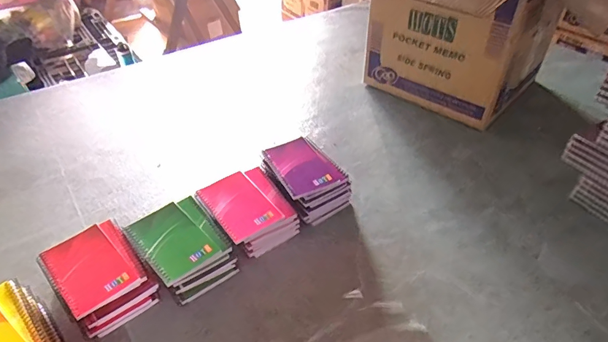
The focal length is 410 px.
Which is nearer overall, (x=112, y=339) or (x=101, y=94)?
(x=112, y=339)

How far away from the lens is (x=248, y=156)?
0.740 metres

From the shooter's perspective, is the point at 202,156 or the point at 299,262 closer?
the point at 299,262

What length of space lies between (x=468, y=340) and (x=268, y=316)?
0.250m

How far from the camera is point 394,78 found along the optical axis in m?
0.934

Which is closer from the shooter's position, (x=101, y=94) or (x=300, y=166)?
(x=300, y=166)

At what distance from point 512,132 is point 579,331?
1.486 feet

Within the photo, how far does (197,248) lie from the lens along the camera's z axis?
1.851ft

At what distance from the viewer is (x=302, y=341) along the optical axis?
506 mm

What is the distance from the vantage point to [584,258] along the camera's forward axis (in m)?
0.605

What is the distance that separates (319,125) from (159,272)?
17.90 inches

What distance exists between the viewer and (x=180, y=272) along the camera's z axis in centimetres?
53.6

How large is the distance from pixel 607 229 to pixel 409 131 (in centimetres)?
36.9

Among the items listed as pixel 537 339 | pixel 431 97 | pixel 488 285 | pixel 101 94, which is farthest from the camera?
pixel 101 94

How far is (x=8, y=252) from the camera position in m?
0.639

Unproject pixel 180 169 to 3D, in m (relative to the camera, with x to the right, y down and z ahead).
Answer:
(-0.229, -0.003, 0.768)

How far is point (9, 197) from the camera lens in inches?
29.16

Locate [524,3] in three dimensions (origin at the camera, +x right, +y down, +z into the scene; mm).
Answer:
(375, -284, 707)

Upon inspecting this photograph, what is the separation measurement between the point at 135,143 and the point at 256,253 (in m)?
0.406

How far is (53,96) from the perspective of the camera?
3.365 ft

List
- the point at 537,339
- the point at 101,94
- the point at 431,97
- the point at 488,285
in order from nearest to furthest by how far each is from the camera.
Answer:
the point at 537,339 → the point at 488,285 → the point at 431,97 → the point at 101,94

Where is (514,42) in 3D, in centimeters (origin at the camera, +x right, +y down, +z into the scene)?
(40.5, -24.8, 80.1)

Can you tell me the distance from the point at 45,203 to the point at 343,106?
1.987 ft
